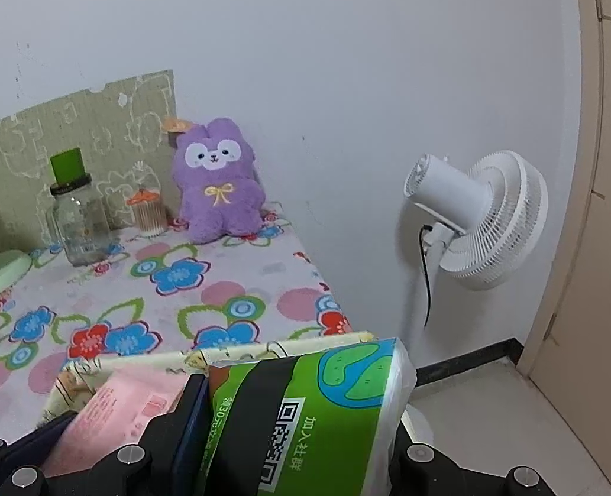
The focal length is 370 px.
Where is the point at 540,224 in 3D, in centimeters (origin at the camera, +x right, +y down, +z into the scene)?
(40.7, -5.3, 53.7)

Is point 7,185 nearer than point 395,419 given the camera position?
No

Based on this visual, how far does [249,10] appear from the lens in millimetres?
558

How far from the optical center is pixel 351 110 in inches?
27.28

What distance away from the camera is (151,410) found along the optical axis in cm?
13.1

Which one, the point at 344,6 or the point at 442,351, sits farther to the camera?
the point at 442,351

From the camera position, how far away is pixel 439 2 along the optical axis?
623mm

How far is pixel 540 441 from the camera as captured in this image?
899mm

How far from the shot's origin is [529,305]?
1116mm

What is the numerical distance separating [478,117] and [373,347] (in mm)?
863

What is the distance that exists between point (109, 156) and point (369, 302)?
27.13 inches

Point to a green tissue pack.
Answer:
[307,438]

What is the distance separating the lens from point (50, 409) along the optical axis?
0.15 m

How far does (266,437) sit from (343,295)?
2.678ft

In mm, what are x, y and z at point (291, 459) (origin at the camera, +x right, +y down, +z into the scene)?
(-2, 44, 68)

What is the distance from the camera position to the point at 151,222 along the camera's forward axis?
59.8cm

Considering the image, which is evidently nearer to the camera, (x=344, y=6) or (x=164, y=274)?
(x=164, y=274)

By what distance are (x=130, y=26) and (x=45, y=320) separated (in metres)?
0.51
